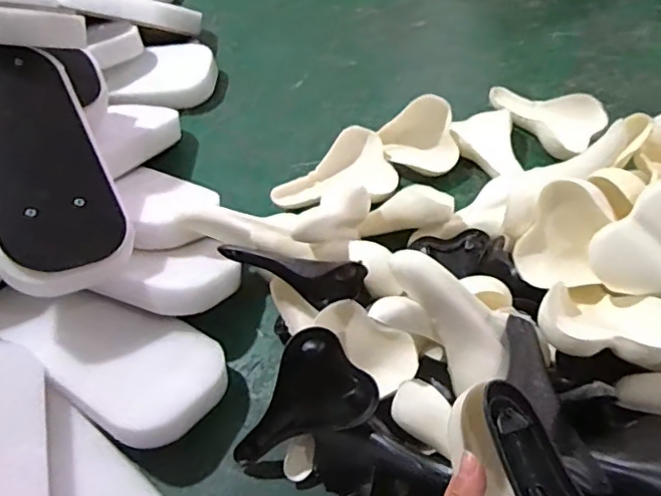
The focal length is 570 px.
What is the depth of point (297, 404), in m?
0.785
